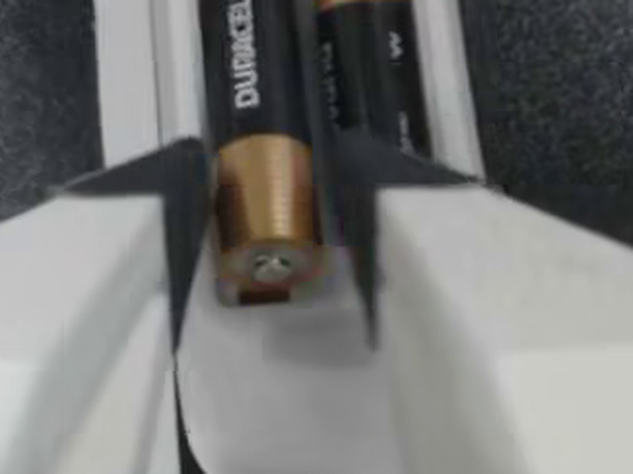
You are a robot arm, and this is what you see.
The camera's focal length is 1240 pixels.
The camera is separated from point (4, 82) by 19.6 cm.
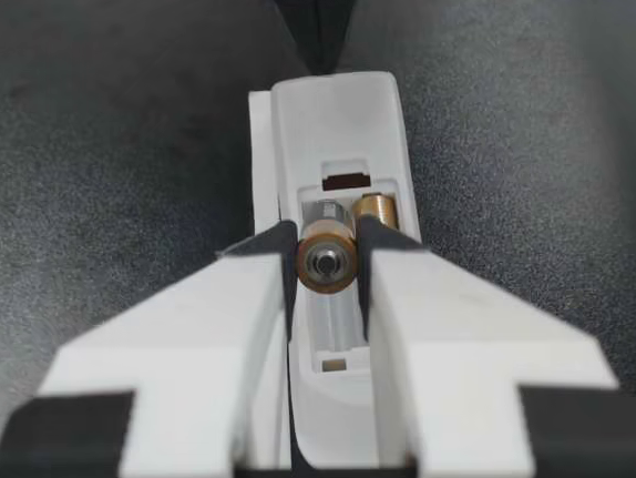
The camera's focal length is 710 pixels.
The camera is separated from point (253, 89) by 28.1 cm.
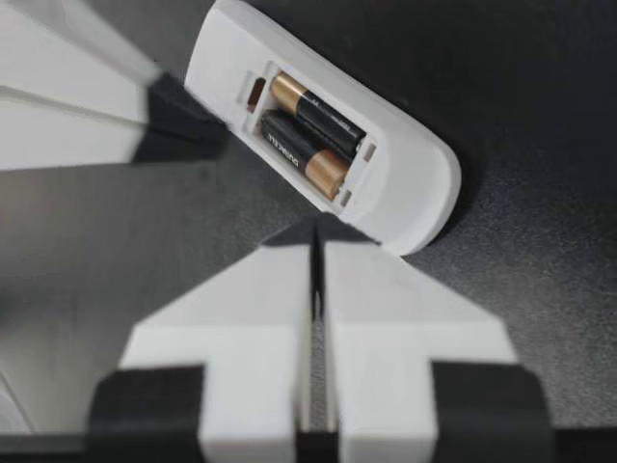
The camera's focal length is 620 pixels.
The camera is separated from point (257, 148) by 25.2 cm.
